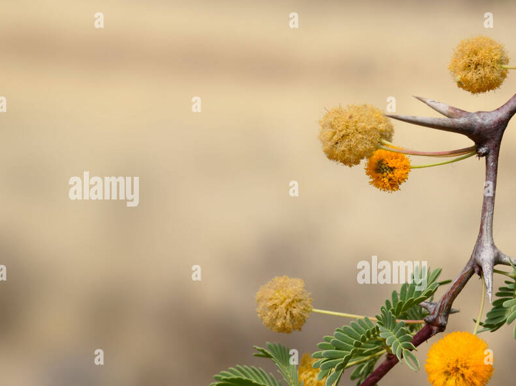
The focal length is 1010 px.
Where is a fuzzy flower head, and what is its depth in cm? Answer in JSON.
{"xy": [353, 133], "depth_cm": 16.0}
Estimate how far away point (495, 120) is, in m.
0.167
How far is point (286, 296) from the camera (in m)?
0.165
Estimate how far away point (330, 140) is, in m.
0.160
